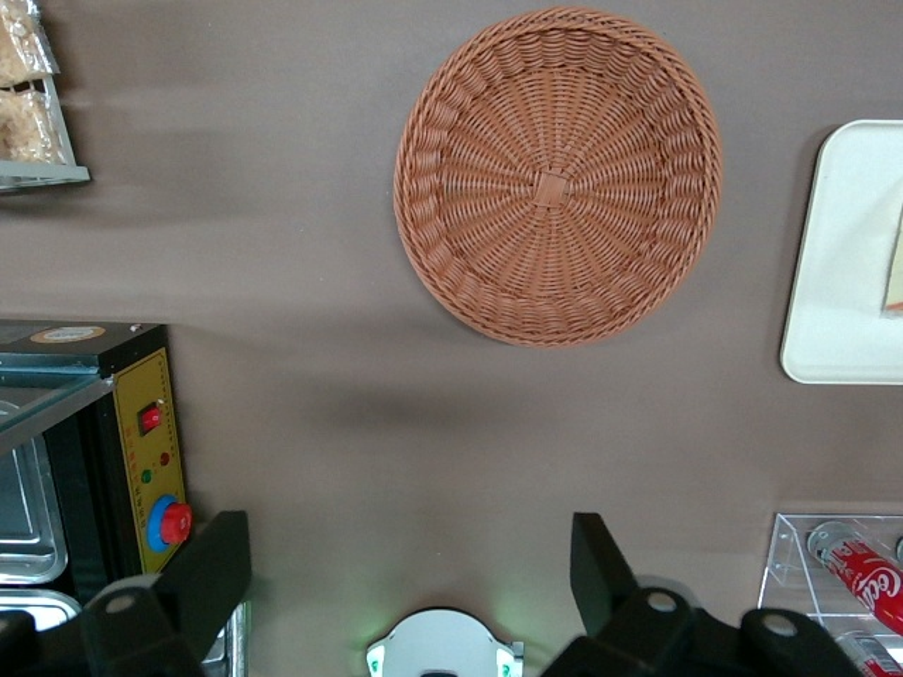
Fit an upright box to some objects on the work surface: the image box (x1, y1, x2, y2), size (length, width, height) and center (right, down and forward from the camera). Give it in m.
round wicker basket: [394, 7, 721, 347], [0.286, 0.280, 0.059], [0.095, -0.140, 0.518] m

